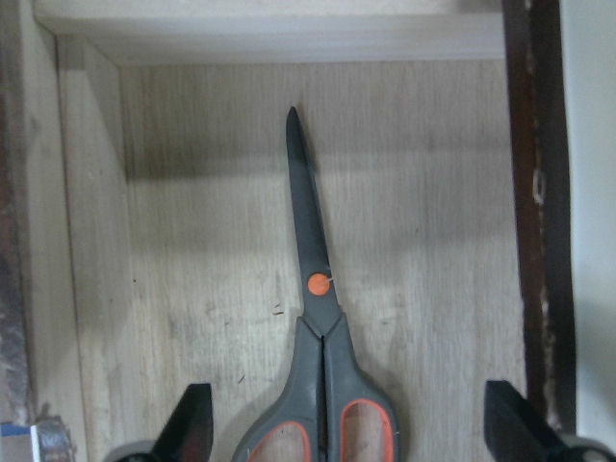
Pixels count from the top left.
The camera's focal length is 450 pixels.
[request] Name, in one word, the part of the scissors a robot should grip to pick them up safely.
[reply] Handles
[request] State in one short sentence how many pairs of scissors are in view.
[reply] There is one pair of scissors in view.
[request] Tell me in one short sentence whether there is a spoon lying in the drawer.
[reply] No, there is no spoon in the drawer.
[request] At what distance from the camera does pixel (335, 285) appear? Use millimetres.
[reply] Approximately 210 mm.
